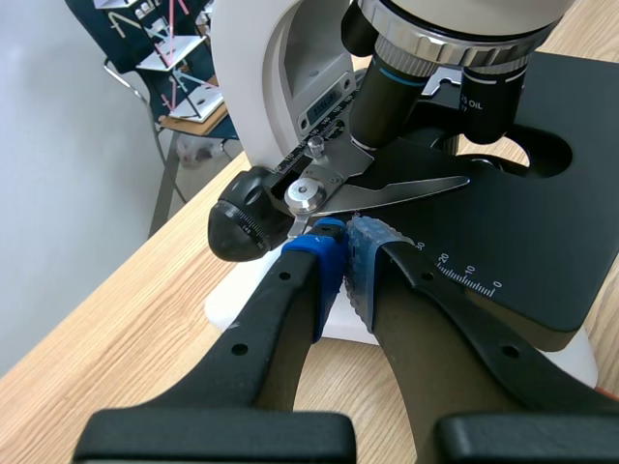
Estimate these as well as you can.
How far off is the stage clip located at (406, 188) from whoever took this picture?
around 15.6 cm
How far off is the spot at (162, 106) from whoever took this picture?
around 116.7 cm
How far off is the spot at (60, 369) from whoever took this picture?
around 37.5 cm
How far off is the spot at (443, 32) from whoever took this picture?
around 10.7 cm
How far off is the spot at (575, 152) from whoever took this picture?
around 14.8 cm
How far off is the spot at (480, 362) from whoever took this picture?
around 6.5 cm
